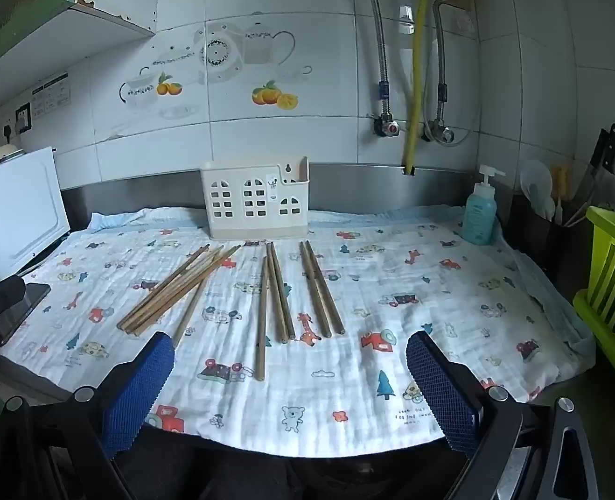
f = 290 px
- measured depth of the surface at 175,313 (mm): 341
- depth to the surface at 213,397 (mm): 233
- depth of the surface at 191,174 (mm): 600
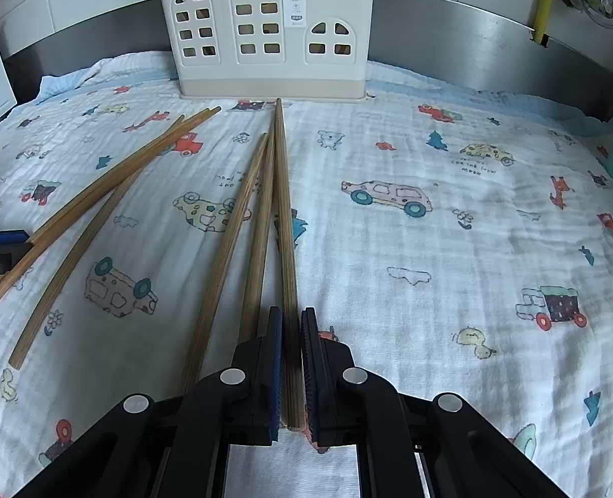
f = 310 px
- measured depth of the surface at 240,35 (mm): 219
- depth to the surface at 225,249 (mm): 150
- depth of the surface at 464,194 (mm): 185
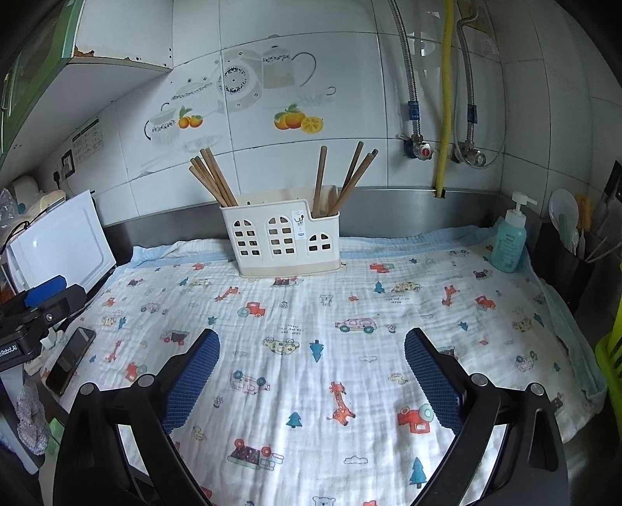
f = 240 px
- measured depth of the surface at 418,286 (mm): 366
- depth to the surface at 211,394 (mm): 239
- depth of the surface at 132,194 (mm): 510
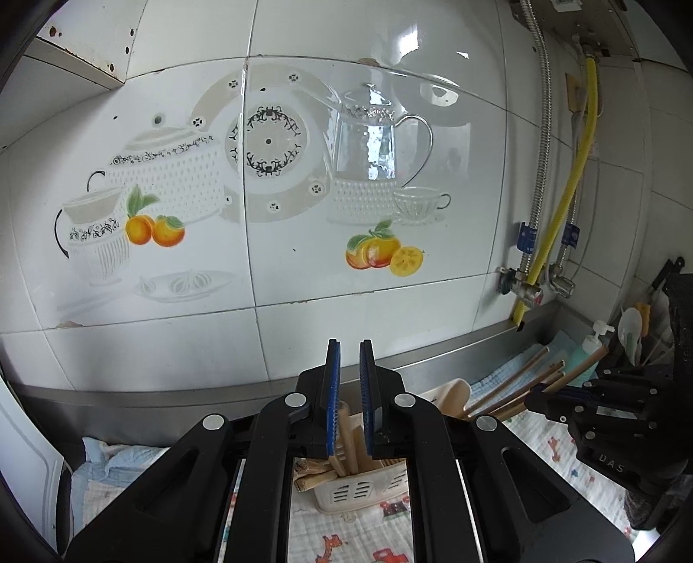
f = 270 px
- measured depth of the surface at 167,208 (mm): 195
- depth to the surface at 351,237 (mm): 273
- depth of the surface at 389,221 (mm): 280
